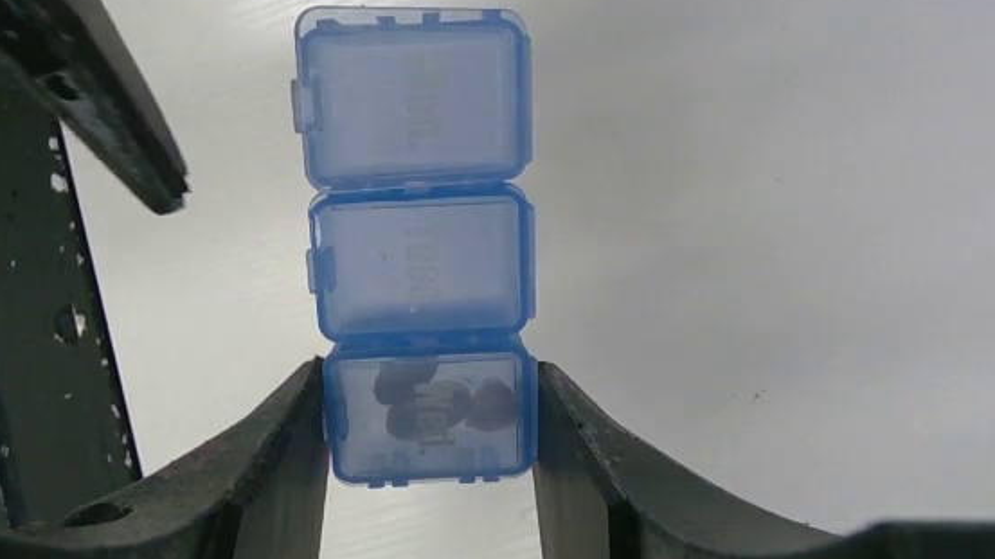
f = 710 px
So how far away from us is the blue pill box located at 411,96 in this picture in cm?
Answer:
Looks like 11.8 cm.
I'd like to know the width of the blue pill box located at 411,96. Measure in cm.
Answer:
Approximately 4.0 cm.
